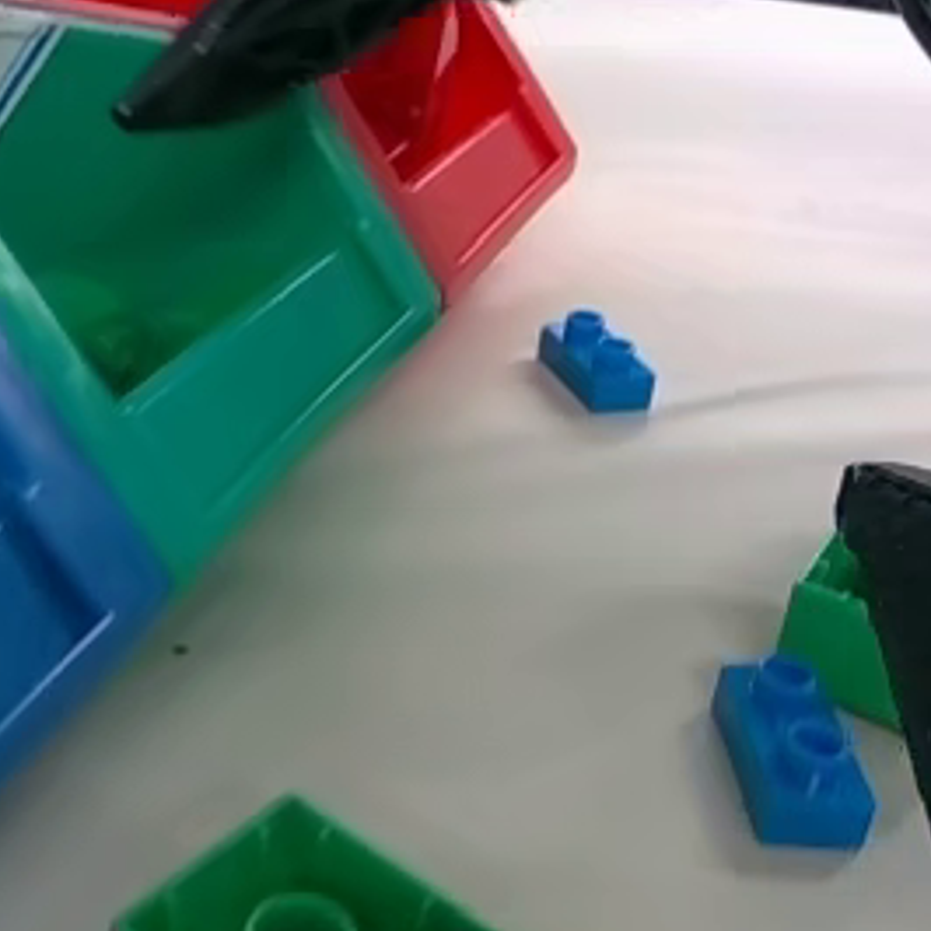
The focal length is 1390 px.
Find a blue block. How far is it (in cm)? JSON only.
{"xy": [803, 785], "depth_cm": 20.6}
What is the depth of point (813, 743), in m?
0.214
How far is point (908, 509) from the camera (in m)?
0.095
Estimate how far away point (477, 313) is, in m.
0.374
